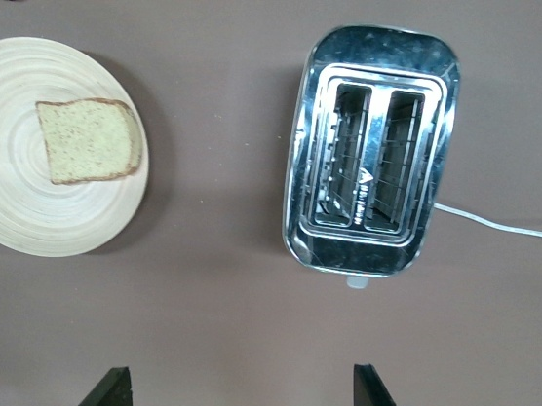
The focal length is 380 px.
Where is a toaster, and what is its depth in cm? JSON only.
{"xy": [373, 184], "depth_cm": 38.5}
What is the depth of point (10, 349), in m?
0.645
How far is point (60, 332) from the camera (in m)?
0.635
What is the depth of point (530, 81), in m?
0.520
